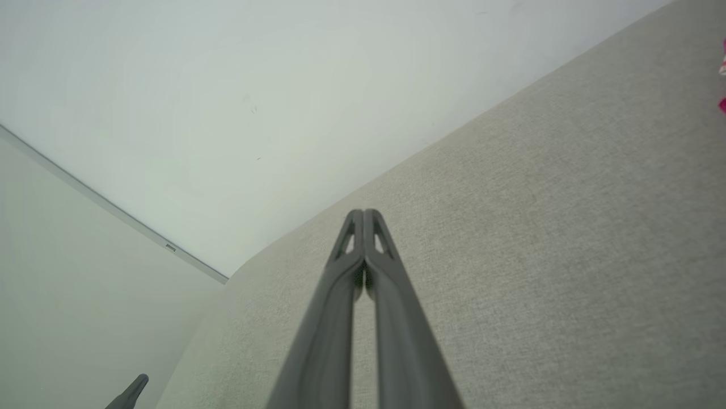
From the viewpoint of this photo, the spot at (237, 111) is 68.7 cm away.
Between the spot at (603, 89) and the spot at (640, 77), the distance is 3.2 cm.
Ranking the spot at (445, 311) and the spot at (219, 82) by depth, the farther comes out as the spot at (219, 82).
